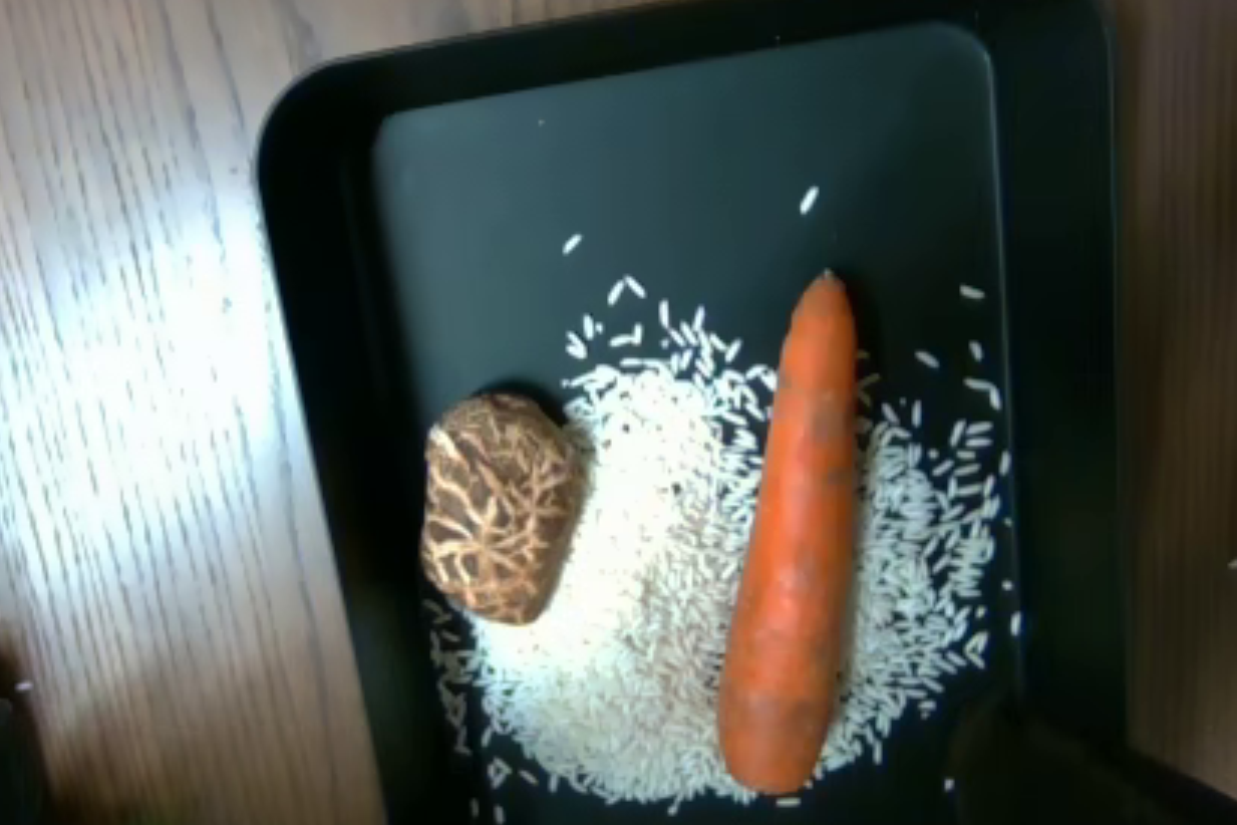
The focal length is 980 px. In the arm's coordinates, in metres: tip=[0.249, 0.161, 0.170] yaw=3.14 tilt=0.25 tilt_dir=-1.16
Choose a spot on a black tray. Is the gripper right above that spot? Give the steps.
Black tray: at (895, 85)
Spot straight below the gripper: (563, 385)
Error right in the image ≈ 0.080 m
Error up in the image ≈ 0.078 m
Image right, in the arm's axes = (cos(yaw), sin(yaw)) = (cos(3.14), sin(3.14)) = (-1.000, 0.002)
Image up, in the arm's axes = (-sin(yaw), cos(yaw)) = (-0.002, -1.000)
Move = error right × image right + error up × image up = 0.080 × (-1.000, 0.002) + 0.078 × (-0.002, -1.000) = (-0.080, -0.078) m
Target = tip + move = (0.249, 0.161) + (-0.080, -0.078) = (0.169, 0.083) m
Length of the move = √((-0.080)² + (-0.078)²) = 0.112 m
Lined up (within 0.02 m)? 0.112 ≥ 0.02, so no
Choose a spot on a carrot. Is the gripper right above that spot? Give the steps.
Carrot: at (796, 591)
Spot straight below the gripper: (563, 385)
Error right in the image ≈ 0.061 m
Error up in the image ≈ -0.046 m
Image right, in the arm's axes = (cos(yaw), sin(yaw)) = (cos(3.14), sin(3.14)) = (-1.000, 0.002)
Image up, in the arm's axes = (-sin(yaw), cos(yaw)) = (-0.002, -1.000)
Move = error right × image right + error up × image up = 0.061 × (-1.000, 0.002) + (-0.046) × (-0.002, -1.000) = (-0.061, 0.046) m
Target = tip + move = (0.249, 0.161) + (-0.061, 0.046) = (0.188, 0.207) m
Length of the move = √((-0.061)² + 0.046²) = 0.076 m
Lined up (within 0.02 m)? 0.076 ≥ 0.02, so no
